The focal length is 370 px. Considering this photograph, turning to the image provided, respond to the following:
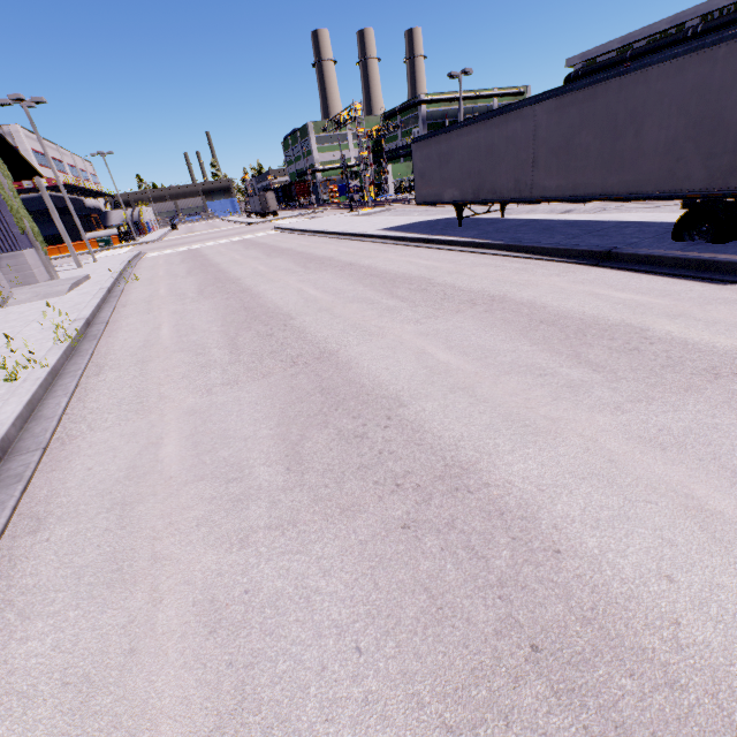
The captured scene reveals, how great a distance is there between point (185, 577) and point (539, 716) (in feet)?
7.78

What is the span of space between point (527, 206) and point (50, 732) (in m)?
23.7

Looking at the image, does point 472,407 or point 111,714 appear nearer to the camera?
point 111,714

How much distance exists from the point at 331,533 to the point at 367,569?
0.44 m

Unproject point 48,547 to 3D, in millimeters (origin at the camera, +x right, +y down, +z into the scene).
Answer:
(-2754, 1543, 3176)

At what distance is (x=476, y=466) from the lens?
10.8 ft

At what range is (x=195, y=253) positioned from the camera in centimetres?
2439

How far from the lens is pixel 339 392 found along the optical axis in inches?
193

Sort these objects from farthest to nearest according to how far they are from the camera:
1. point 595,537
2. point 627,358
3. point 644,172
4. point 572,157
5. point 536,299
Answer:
point 572,157
point 644,172
point 536,299
point 627,358
point 595,537

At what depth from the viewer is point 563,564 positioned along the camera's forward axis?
2398mm

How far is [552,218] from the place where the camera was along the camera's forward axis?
1414 centimetres

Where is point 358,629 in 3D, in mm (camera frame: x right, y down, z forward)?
(-59, 1577, 2229)

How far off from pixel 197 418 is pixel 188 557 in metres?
2.25

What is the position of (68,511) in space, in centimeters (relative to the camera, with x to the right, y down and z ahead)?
(-289, 138, 355)

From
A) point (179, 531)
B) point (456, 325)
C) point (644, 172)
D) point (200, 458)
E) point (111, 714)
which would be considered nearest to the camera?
point (111, 714)

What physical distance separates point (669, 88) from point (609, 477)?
9254mm

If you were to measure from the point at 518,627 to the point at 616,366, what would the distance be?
11.5 feet

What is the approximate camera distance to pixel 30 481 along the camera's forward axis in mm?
4070

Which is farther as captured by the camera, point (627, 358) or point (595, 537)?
point (627, 358)

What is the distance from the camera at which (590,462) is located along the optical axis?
3158 mm

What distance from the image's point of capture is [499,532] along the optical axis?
268cm

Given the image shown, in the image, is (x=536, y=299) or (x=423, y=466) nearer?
(x=423, y=466)

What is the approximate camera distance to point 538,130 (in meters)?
10.8
